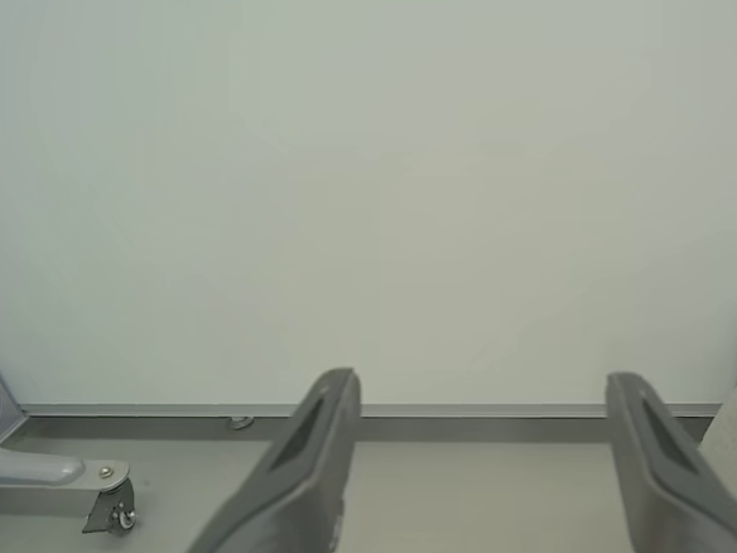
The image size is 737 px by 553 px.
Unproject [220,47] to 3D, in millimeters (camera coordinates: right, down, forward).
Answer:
(-136, -212, 626)

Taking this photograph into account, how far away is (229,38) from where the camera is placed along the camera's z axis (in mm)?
621

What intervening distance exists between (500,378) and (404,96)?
33.6 cm

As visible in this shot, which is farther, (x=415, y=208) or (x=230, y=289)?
(x=230, y=289)

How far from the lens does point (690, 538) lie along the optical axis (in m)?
0.068

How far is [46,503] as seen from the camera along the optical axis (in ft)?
2.738

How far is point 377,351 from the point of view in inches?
29.34

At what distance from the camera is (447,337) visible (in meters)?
0.715

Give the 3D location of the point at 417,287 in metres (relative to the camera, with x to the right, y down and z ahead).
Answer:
(0.055, 0.013, 0.694)

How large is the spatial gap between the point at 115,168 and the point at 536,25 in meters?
0.455

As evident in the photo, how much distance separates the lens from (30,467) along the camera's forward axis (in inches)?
30.57

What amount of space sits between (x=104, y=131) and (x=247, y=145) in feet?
0.501

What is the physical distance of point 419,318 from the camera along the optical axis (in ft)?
2.336

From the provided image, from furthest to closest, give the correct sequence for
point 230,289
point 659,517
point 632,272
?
point 230,289 > point 632,272 > point 659,517

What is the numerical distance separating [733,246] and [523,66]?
279 mm

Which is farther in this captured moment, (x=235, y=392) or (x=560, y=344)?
(x=235, y=392)

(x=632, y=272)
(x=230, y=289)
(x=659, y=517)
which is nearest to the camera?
(x=659, y=517)

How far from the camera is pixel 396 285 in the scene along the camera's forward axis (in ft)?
2.298

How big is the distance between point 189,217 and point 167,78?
144mm

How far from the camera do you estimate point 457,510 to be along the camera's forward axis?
0.701 meters

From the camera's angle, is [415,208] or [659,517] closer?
[659,517]

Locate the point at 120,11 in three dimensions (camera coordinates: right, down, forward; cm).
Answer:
(-22.6, -24.2, 63.2)

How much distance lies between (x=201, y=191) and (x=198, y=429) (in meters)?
0.397
